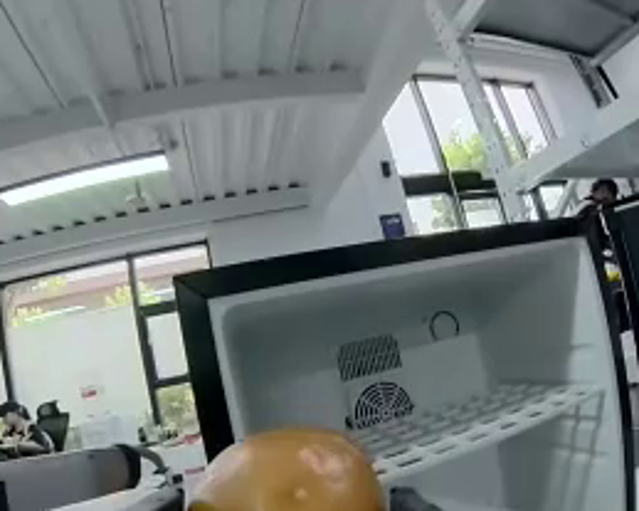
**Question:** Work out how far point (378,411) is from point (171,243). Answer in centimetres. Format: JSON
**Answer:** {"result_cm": 392.6}

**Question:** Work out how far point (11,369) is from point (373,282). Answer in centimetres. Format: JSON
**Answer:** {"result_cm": 470.7}

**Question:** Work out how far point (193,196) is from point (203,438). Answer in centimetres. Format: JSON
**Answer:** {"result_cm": 377.5}

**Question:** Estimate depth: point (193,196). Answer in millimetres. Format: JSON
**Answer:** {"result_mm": 3720}

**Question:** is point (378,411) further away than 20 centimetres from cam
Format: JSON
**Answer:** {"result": true}

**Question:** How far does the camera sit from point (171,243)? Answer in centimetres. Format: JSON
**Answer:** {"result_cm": 396.3}

